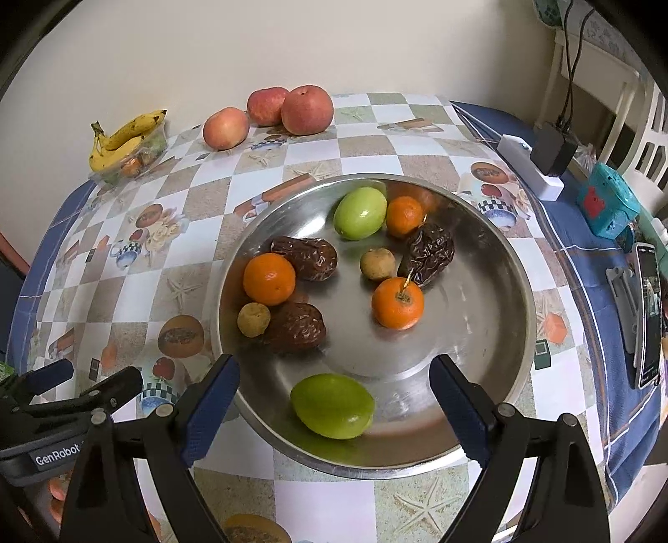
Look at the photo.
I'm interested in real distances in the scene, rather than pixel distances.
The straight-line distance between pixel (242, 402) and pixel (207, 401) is 66 millimetres.
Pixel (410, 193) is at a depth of 213 millimetres.
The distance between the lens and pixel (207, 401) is 75 millimetres.
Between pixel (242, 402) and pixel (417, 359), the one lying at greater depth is pixel (417, 359).
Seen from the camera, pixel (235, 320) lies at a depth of 175 millimetres.
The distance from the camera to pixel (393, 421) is 151 millimetres.
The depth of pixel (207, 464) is 140 millimetres.
